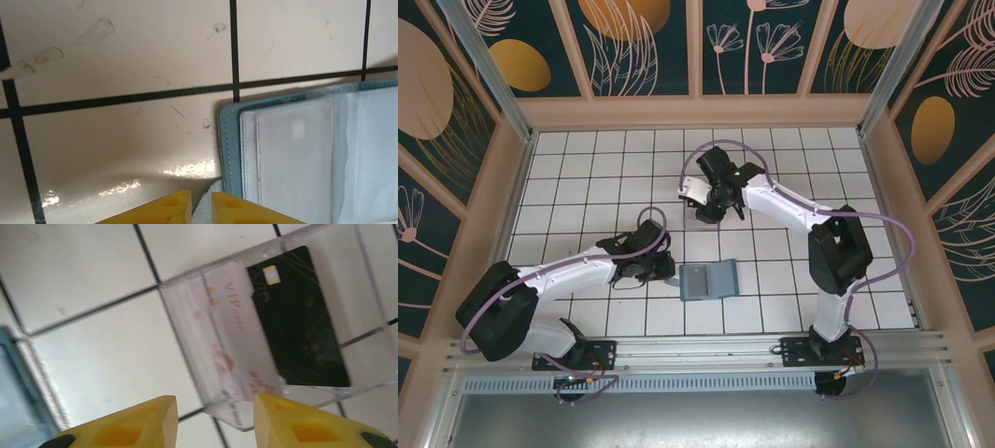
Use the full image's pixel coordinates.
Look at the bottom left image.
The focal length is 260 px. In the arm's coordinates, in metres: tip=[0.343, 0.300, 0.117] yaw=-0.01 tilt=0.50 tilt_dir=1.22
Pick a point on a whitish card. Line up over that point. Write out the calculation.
Whitish card: at (229, 329)
Where the gripper would land: (189, 359)
Offset right in the image ≈ 0.023 m
Offset up in the image ≈ 0.024 m
Image right, in the arm's axes = (cos(yaw), sin(yaw)) = (cos(-0.01), sin(-0.01)) = (1.000, -0.010)
Image up, in the arm's axes = (-sin(yaw), cos(yaw)) = (0.010, 1.000)
Move = offset right × image right + offset up × image up = 0.023 × (1.000, -0.010) + 0.024 × (0.010, 1.000) = (0.023, 0.024) m
New position = tip + move = (0.343, 0.300) + (0.023, 0.024) = (0.366, 0.324) m
Distance to move = √(0.023² + 0.024²) = 0.033 m
Lined up already (within 0.02 m)? 0.033 ≥ 0.02, so no
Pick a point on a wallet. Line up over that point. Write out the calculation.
Wallet: at (12, 395)
Where the gripper would land: (189, 359)
Offset right in the image ≈ -0.119 m
Offset up in the image ≈ -0.018 m
Image right, in the arm's axes = (cos(yaw), sin(yaw)) = (cos(-0.01), sin(-0.01)) = (1.000, -0.010)
Image up, in the arm's axes = (-sin(yaw), cos(yaw)) = (0.010, 1.000)
Move = offset right × image right + offset up × image up = -0.119 × (1.000, -0.010) + (-0.018) × (0.010, 1.000) = (-0.119, -0.017) m
New position = tip + move = (0.343, 0.300) + (-0.119, -0.017) = (0.224, 0.283) m
Distance to move = √((-0.119)² + (-0.017)²) = 0.120 m
Lined up already (within 0.02 m)? 0.120 ≥ 0.02, so no
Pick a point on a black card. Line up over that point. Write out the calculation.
Black card: at (298, 322)
Where the gripper would land: (189, 359)
Offset right in the image ≈ 0.065 m
Offset up in the image ≈ 0.028 m
Image right, in the arm's axes = (cos(yaw), sin(yaw)) = (cos(-0.01), sin(-0.01)) = (1.000, -0.010)
Image up, in the arm's axes = (-sin(yaw), cos(yaw)) = (0.010, 1.000)
Move = offset right × image right + offset up × image up = 0.065 × (1.000, -0.010) + 0.028 × (0.010, 1.000) = (0.065, 0.027) m
New position = tip + move = (0.343, 0.300) + (0.065, 0.027) = (0.408, 0.327) m
Distance to move = √(0.065² + 0.027²) = 0.070 m
Lined up already (within 0.02 m)? 0.070 ≥ 0.02, so no
